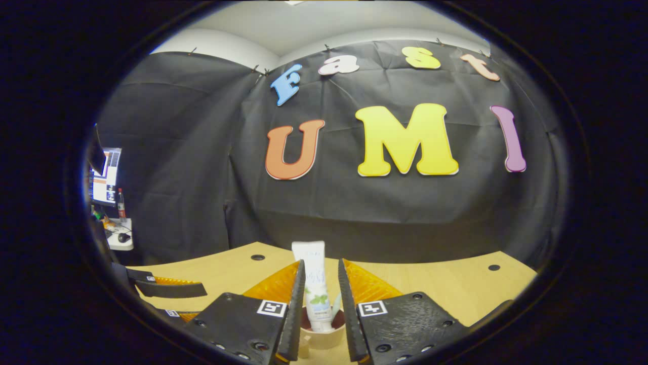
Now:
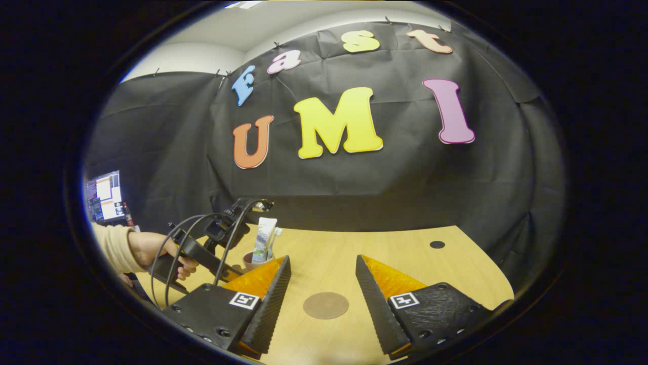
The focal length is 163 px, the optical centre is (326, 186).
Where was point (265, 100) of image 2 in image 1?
[313, 103]
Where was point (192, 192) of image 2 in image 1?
[203, 197]
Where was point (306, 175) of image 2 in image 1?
[365, 196]
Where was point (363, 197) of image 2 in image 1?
[434, 226]
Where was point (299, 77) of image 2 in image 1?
[360, 83]
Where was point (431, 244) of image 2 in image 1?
[489, 268]
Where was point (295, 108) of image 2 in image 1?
[358, 115]
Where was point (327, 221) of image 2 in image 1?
[386, 254]
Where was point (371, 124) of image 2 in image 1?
[447, 145]
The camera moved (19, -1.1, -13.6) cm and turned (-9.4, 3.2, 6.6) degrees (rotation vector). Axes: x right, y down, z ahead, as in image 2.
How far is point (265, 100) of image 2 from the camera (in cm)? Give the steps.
Same point in image 1: (313, 103)
Lens distortion: too large to triangulate
Depth: about 72.9 cm
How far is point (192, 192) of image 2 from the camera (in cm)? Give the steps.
Same point in image 1: (203, 197)
Lens distortion: too large to triangulate
Depth: about 77.6 cm
